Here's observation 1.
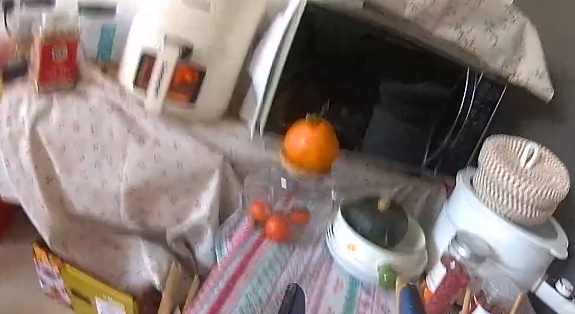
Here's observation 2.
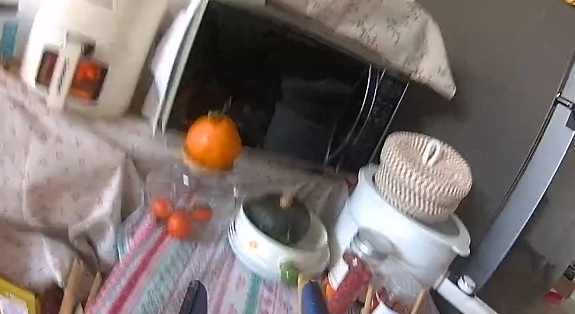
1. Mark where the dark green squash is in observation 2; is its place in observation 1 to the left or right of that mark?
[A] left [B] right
[B] right
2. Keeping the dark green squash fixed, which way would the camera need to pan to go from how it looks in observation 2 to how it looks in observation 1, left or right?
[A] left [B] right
[A] left
